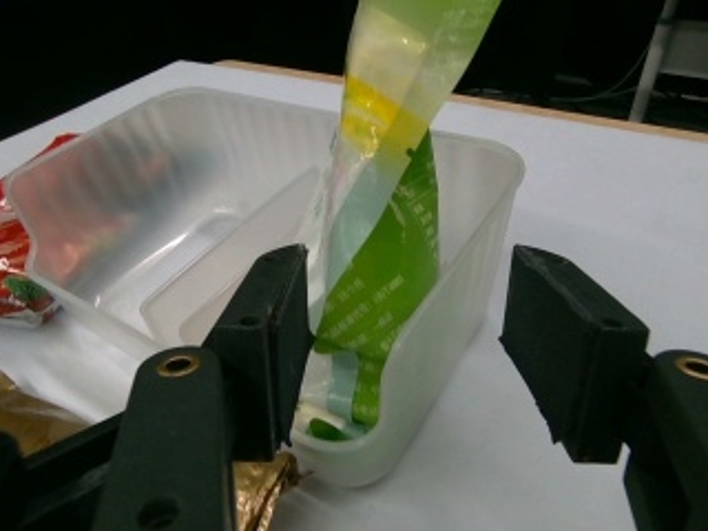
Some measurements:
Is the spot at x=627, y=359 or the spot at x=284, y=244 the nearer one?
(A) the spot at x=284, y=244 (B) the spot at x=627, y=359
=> B
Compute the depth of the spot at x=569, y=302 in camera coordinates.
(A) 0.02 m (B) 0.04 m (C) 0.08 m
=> C
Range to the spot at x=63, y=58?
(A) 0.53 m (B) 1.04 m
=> B
